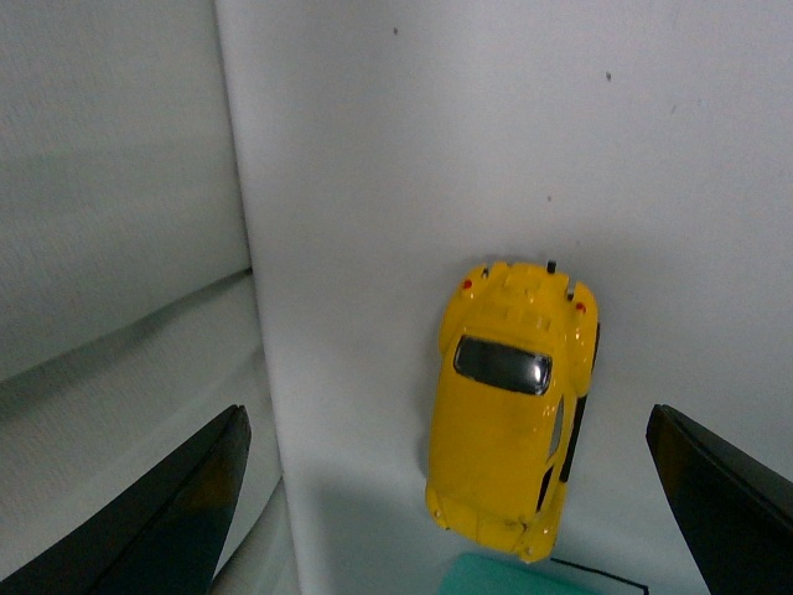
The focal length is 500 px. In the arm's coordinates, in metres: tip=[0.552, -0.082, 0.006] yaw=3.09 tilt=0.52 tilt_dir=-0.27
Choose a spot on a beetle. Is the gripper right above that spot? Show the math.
Beetle: at (508, 415)
Where the gripper would land: (500, 332)
Gap right in the image ≈ 0.007 m
Gap up in the image ≈ -0.019 m
Image right, in the arm's axes = (cos(yaw), sin(yaw)) = (cos(3.09), sin(3.09)) = (-0.999, 0.052)
Image up, in the arm's axes = (-sin(yaw), cos(yaw)) = (-0.052, -0.999)
Move = gap right * image right + gap up * image up = 0.007 * (-0.999, 0.052) + (-0.019) * (-0.052, -0.999) = (-0.006, 0.019) m
Target = tip + move = (0.552, -0.082) + (-0.006, 0.019) = (0.546, -0.063) m
Distance to move = sqrt((-0.006)^2 + 0.019^2) = 0.01992 m
Lined up (within 0.02 m)? 0.01992 < 0.02, so yes
